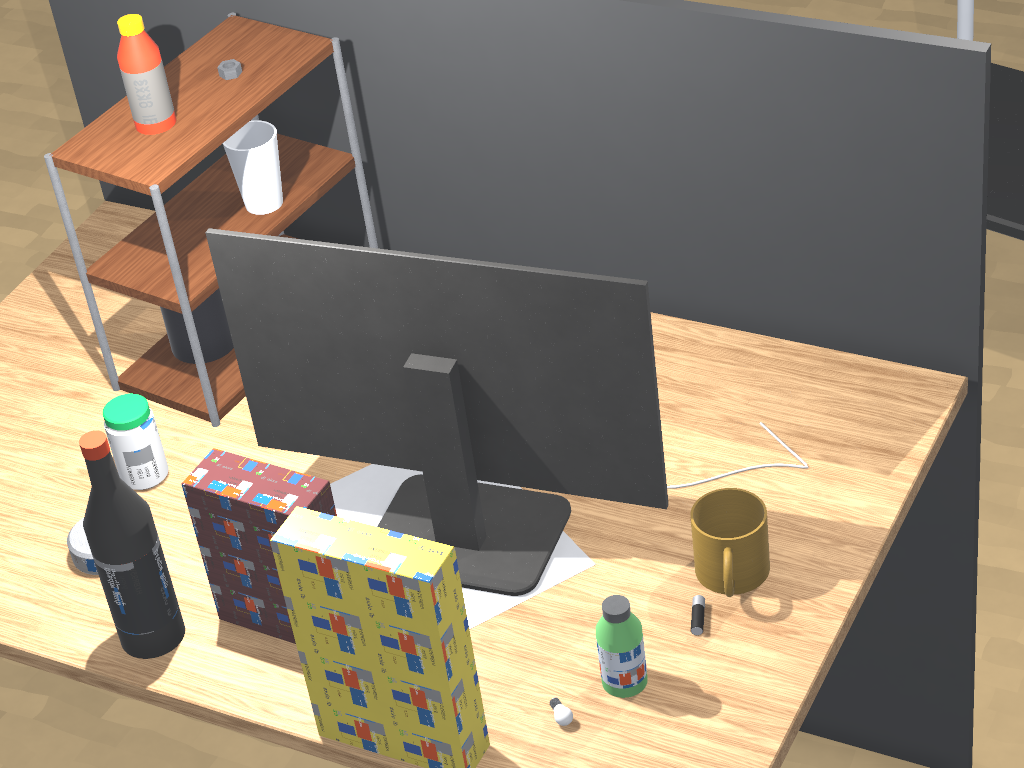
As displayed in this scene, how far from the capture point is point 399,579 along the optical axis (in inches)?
85.02

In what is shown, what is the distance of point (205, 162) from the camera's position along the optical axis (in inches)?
123.96

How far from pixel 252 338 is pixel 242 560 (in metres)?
0.26

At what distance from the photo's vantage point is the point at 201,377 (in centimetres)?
278.5

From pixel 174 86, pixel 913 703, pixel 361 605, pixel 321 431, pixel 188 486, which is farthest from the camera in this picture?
pixel 913 703

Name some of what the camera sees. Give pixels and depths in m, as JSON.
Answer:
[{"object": "battery", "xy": [697, 615], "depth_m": 2.456}, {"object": "bottle", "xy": [621, 649], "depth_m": 2.345}]

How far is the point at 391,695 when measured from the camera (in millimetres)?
2290

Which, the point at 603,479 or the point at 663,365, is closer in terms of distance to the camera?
the point at 603,479

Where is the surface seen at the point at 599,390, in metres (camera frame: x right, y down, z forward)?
(0.095, 0.007, 2.390)

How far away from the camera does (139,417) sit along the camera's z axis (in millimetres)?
2688

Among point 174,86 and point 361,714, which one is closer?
point 361,714

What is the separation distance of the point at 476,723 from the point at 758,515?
0.42m

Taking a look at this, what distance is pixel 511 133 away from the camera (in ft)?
9.35

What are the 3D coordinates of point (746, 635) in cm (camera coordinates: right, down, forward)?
(26.1, 28.0, 244.3)

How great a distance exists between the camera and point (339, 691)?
7.639 ft

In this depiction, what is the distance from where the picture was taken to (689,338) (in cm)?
286.6

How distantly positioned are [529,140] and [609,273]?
216mm

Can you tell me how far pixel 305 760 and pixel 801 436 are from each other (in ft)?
3.64
